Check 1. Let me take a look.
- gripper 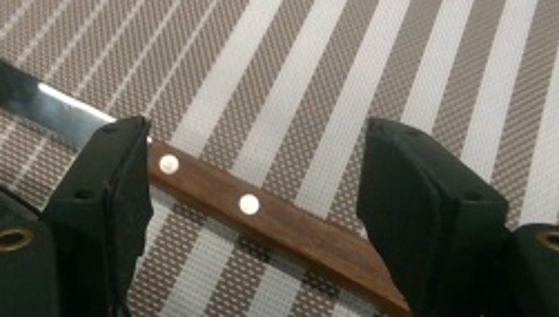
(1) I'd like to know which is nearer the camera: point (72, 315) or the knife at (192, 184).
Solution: Point (72, 315).
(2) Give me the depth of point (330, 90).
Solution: 0.173 m.
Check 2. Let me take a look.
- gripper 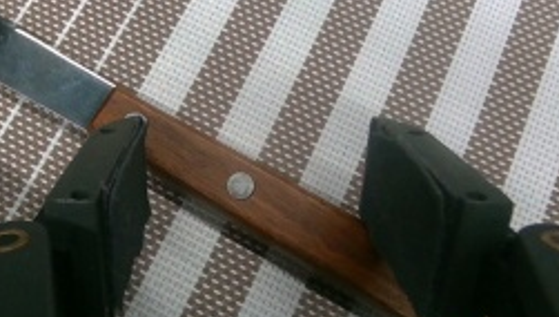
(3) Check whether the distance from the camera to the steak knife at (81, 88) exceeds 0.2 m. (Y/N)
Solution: N.
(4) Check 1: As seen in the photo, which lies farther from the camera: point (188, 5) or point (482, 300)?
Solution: Point (188, 5).
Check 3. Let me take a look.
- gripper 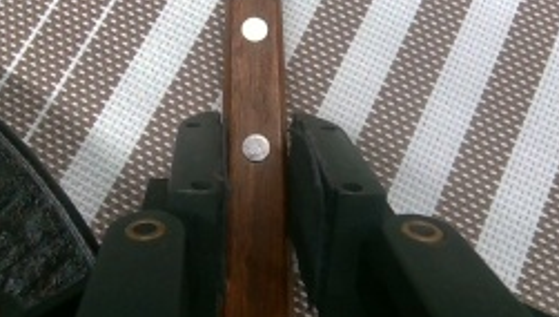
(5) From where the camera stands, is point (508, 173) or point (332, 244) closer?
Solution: Point (332, 244).
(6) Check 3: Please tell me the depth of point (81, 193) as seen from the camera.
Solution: 0.105 m.
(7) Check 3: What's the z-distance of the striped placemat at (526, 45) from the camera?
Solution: 0.127 m.
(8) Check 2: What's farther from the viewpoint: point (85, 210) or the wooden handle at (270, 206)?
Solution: The wooden handle at (270, 206).
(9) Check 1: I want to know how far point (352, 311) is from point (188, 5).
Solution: 0.121 m.
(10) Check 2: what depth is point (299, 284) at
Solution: 0.114 m.
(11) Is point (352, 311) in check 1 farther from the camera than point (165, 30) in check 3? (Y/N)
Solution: Y.
